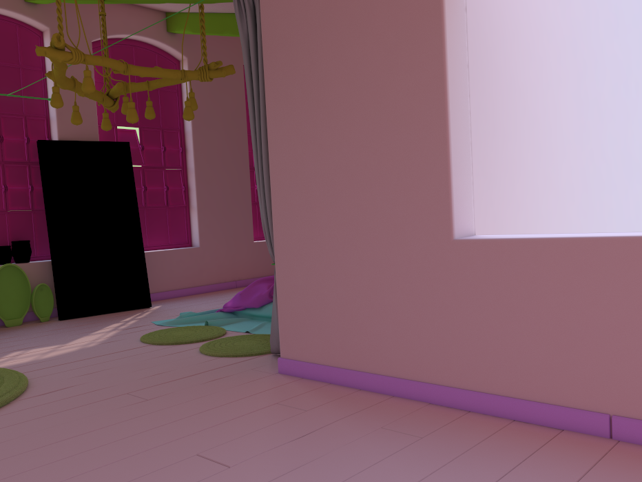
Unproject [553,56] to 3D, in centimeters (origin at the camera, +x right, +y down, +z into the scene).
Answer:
(170, -135, 450)

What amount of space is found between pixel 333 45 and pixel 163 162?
580cm

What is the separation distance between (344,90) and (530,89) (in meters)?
1.38

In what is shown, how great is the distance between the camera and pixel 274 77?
413cm

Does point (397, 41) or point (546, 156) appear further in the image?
point (546, 156)

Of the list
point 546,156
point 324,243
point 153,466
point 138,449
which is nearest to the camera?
point 153,466

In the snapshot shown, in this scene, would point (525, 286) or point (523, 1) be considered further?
point (523, 1)

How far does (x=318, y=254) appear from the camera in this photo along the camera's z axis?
3.96 meters

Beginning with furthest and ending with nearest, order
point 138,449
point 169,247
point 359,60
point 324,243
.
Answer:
point 169,247 → point 324,243 → point 359,60 → point 138,449

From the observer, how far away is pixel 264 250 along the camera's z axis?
33.5 feet

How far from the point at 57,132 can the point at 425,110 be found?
5.85 metres

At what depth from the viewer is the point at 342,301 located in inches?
152

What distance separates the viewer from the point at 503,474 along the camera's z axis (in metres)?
2.48

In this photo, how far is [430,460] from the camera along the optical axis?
2.65 m

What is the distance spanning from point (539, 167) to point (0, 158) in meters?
6.22

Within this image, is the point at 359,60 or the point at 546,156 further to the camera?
the point at 546,156

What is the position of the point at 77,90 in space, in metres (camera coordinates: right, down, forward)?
(-2.22, -1.37, 5.59)

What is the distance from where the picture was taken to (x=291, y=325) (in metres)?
4.18

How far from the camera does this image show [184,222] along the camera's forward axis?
932cm

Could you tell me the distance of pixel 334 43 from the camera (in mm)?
3755

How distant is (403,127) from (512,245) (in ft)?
3.01

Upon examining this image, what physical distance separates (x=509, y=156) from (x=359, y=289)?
4.30 feet

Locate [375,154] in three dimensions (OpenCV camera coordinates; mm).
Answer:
(322, -510, 3600)
